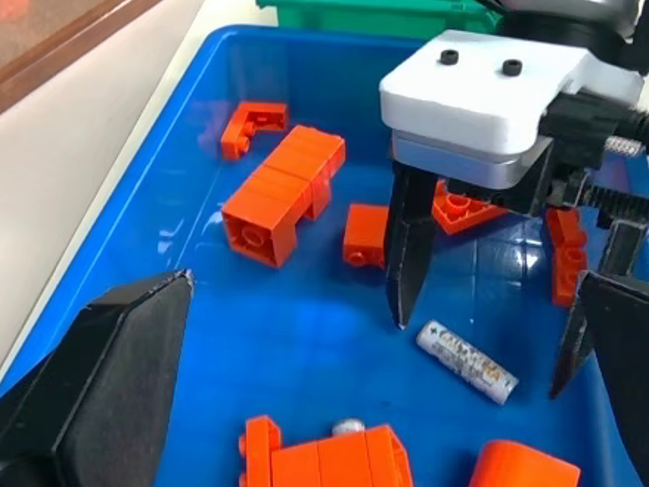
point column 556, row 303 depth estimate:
26.0 cm
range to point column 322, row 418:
23.1 cm
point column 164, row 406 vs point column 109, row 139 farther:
point column 109, row 139
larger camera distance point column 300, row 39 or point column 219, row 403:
point column 300, row 39
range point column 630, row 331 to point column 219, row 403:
18.4 cm
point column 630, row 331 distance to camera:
8.3 cm
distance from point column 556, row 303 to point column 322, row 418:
11.8 cm
